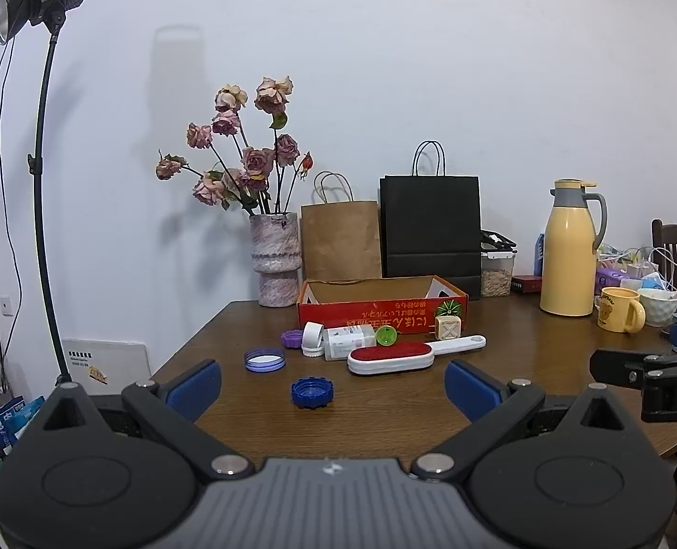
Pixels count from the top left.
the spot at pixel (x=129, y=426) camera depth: 8 centimeters.
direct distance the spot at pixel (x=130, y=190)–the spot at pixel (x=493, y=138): 115 centimeters.
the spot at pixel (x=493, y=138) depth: 94 centimeters.
